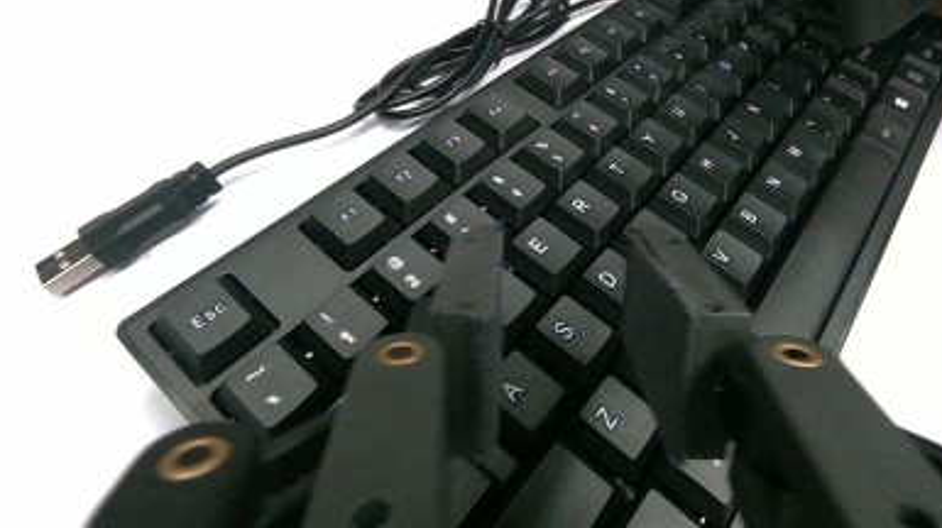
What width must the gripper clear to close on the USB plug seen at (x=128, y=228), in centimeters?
1.3 cm
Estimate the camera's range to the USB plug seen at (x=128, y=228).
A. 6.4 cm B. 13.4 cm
B.
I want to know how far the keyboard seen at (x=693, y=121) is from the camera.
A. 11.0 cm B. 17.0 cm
B.
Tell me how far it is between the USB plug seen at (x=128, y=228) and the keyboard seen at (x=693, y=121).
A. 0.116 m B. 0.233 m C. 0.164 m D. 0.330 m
C.
